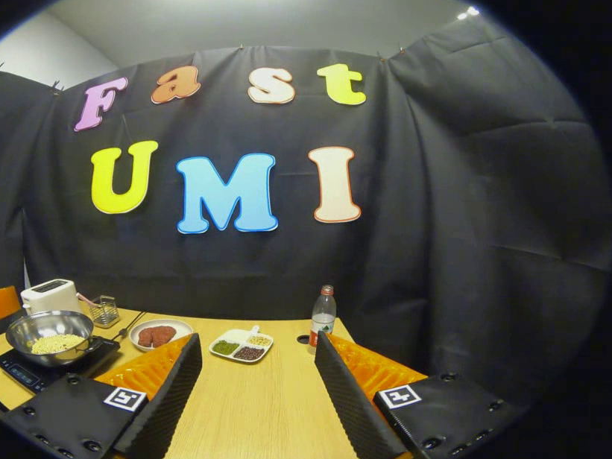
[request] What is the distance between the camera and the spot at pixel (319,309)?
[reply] 57.2 centimeters
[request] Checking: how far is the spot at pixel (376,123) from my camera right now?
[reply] 83.6 centimeters
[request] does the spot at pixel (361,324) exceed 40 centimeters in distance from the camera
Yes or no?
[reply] Yes
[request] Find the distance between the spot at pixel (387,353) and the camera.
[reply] 81.1 centimeters
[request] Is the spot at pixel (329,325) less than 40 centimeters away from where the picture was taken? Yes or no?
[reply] No
